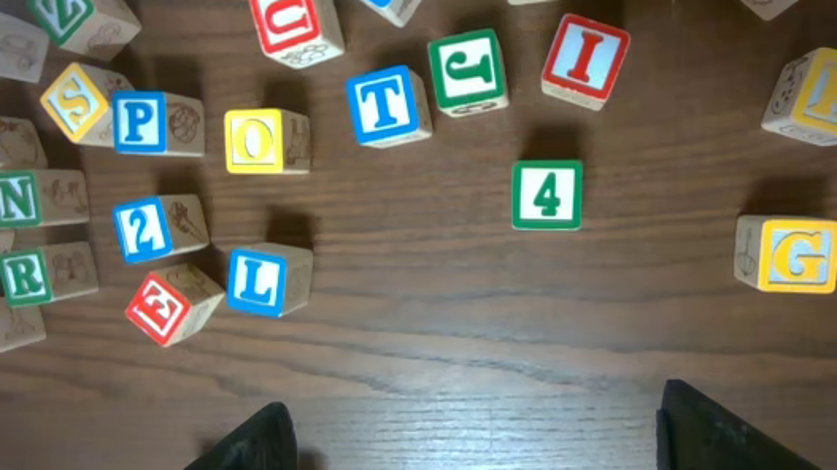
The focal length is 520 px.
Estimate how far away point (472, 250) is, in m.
0.264
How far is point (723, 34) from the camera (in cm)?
23.3
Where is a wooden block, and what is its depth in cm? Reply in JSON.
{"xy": [2, 43], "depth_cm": 26.9}
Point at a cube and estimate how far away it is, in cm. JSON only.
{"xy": [786, 246], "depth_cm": 21.1}
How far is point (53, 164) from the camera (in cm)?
29.9
